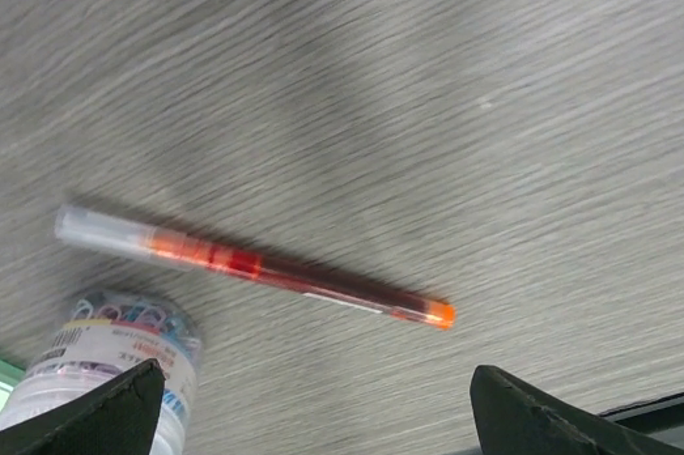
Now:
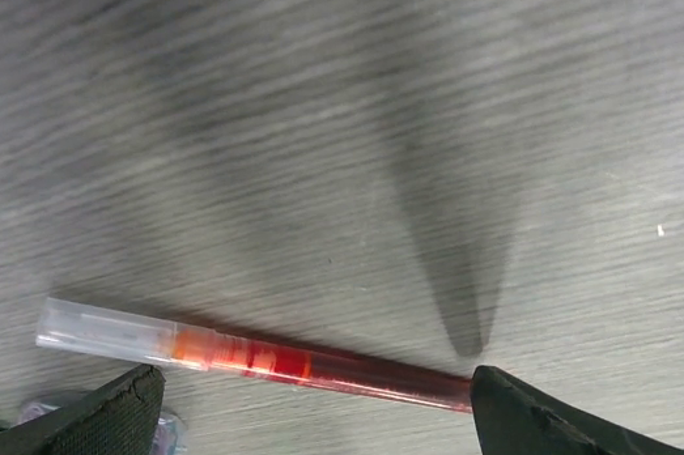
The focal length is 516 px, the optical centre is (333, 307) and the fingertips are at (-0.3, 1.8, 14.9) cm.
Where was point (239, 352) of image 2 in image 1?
[202, 251]
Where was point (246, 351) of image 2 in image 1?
[207, 250]
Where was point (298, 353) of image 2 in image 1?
[250, 255]
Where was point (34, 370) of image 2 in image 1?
[61, 300]
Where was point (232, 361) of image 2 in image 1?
[196, 258]
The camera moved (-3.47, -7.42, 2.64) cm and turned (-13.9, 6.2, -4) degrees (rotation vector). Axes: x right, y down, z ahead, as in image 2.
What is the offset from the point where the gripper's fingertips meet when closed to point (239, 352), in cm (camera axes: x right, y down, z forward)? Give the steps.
Same point in image 1: (202, 251)
Lens distortion: small
Without the rotation = (202, 251) rotated by (13.9, -6.2, 4) degrees = (139, 101)
Parallax in y = 101 - 352 = -251 px
Pixels from centre = 101 - 307 = -206 px
Depth = (focal length × move down - pixels from centre × move ahead) / parallax = (516 × (-7.42) - (-206) × 2.64) / (-251) = (-3828.72 - (-543.84)) / (-251) = -3284.88 / (-251) = 13.1 cm
Right of the camera = (x - centre x) × depth / focal length = (239 - 333) × 13.1 / 516 = -2.4 cm
Down from the camera = (y - centre y) × depth / focal length = (352 - 307) × 13.1 / 516 = 1.1 cm
From the fingertips = (right, down, depth) - fingertips = (-2.4, 1.1, 13.1) - (-0.3, 1.8, 14.9) = (-2.1, -0.7, -1.8) cm
Between the fingers? no
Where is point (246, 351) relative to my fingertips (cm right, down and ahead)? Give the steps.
Same point in image 1: (207, 250)
Lens distortion: small
Without the rotation = (207, 250) rotated by (13.9, -6.2, 4) degrees = (145, 101)
Parallax in y = 101 - 351 = -250 px
Pixels from centre = 101 - 307 = -206 px
Depth = (focal length × move down - pixels from centre × move ahead) / parallax = (516 × (-7.42) - (-206) × 2.64) / (-250) = (-3828.72 - (-543.84)) / (-250) = -3284.88 / (-250) = 13.1 cm
Right of the camera = (x - centre x) × depth / focal length = (246 - 333) × 13.1 / 516 = -2.2 cm
Down from the camera = (y - centre y) × depth / focal length = (351 - 307) × 13.1 / 516 = 1.1 cm
From the fingertips = (right, down, depth) - fingertips = (-2.2, 1.1, 13.1) - (-0.3, 1.8, 14.9) = (-1.9, -0.7, -1.8) cm
Between the fingers? maybe
